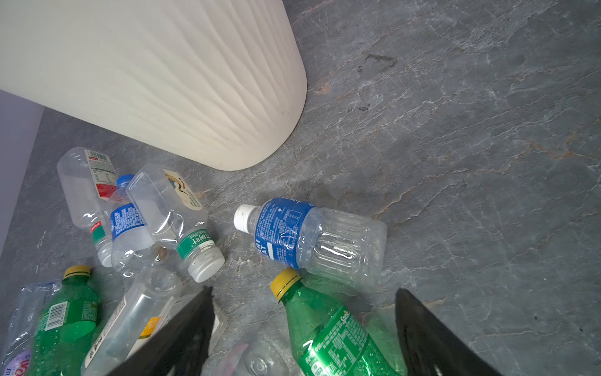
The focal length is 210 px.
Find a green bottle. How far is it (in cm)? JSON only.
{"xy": [335, 349], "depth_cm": 16.6}
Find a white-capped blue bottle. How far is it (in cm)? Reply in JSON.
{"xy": [324, 240], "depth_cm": 18.7}
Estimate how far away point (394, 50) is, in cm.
27.8
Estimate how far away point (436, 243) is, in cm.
21.1
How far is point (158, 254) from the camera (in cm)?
29.4
